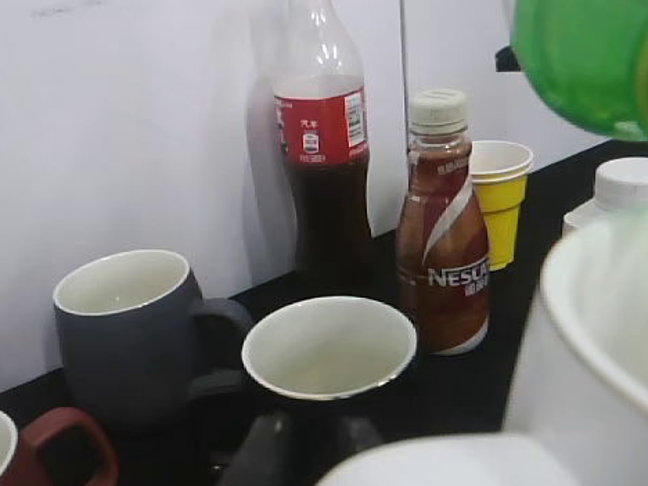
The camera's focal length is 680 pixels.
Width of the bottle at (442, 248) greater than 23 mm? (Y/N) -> Y.
